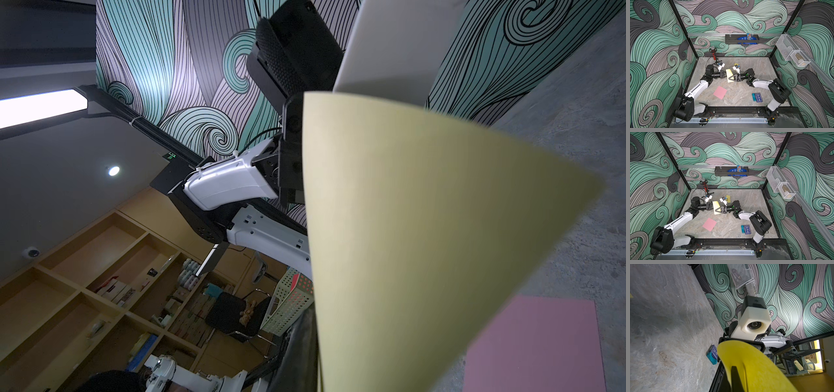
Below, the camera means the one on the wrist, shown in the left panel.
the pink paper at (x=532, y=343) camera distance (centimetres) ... 23
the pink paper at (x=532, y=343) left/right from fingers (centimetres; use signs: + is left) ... -22
